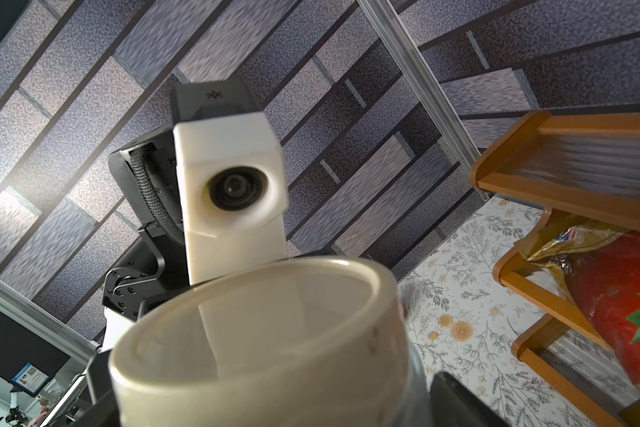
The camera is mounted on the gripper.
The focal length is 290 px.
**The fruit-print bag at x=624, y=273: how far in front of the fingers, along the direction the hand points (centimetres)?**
16.0 cm in the pointing direction.

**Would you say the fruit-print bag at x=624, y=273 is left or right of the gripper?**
Right, as far as I can tell.

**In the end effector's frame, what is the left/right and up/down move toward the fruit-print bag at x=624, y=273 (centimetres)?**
The gripper should go 31.1 cm to the right and 6.8 cm down.

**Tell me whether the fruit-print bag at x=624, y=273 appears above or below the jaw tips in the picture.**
In the picture, the fruit-print bag at x=624, y=273 is above the jaw tips.

